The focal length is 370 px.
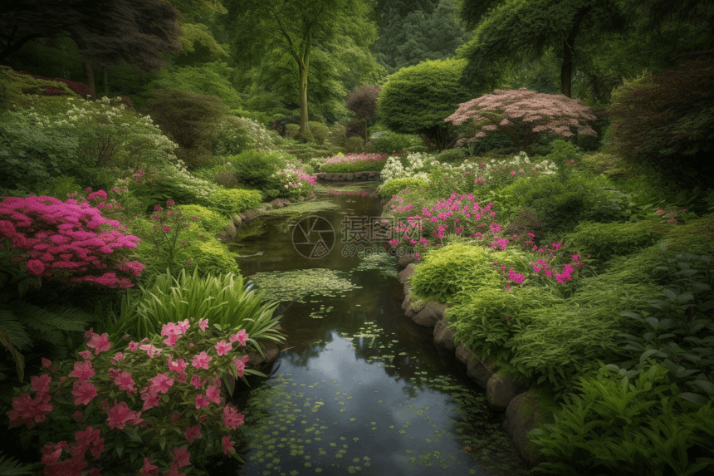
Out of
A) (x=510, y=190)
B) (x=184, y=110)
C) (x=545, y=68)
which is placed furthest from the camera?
(x=545, y=68)

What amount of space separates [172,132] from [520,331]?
38.1 feet

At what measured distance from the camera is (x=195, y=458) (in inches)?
89.9

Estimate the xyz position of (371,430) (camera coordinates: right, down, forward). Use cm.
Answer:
(11, 147, 284)

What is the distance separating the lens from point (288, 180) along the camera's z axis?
12898 millimetres

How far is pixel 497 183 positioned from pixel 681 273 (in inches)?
220

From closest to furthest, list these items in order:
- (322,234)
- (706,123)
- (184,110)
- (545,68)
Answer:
1. (706,123)
2. (322,234)
3. (184,110)
4. (545,68)

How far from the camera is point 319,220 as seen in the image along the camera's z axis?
1029cm

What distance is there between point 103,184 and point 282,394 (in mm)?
4959

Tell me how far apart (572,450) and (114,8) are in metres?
10.6

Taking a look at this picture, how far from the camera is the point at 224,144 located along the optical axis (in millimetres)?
14297

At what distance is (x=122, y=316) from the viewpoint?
306 centimetres

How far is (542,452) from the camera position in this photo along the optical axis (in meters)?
2.13

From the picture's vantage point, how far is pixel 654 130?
4613mm

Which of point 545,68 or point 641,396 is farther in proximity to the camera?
point 545,68

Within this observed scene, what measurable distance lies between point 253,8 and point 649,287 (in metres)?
25.5

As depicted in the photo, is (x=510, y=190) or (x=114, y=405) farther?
(x=510, y=190)

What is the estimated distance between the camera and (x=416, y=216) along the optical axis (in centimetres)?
647

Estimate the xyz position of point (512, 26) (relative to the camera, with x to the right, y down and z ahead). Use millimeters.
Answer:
(5440, -7398, 13062)

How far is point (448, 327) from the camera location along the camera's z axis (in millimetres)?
3779

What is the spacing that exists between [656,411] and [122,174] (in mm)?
7942

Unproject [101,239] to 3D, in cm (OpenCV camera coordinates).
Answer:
(-180, 1, 263)

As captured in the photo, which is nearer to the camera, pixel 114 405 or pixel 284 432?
pixel 114 405
